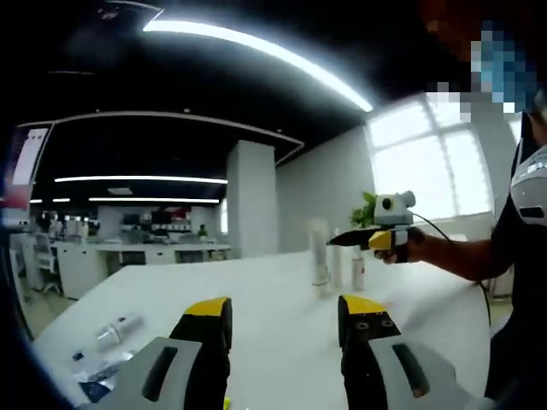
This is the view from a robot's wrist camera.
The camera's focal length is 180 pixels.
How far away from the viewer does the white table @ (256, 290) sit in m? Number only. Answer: 0.480
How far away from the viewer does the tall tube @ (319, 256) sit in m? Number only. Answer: 0.405
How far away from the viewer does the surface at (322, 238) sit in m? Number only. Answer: 0.417
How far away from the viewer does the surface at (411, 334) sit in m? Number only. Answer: 0.167
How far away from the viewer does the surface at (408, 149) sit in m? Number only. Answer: 1.962
